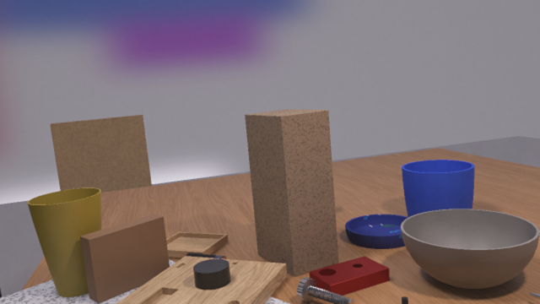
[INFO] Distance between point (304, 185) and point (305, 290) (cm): 14.5
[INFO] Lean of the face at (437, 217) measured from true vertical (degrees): 8
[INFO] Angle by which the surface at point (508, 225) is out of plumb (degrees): 12
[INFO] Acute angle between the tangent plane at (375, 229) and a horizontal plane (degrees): 0
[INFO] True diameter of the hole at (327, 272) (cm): 2.3
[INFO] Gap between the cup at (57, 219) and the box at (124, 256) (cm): 0.7
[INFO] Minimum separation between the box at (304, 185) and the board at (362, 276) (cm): 3.2
